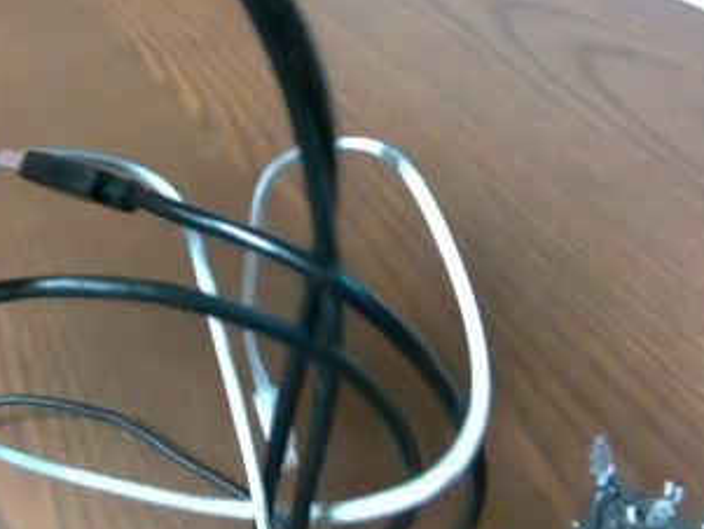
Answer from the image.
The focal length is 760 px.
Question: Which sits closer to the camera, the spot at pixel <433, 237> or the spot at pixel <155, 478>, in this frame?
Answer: the spot at pixel <155, 478>

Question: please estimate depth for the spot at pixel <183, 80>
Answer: 54 cm

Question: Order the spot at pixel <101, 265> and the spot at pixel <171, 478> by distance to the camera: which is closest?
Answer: the spot at pixel <171, 478>

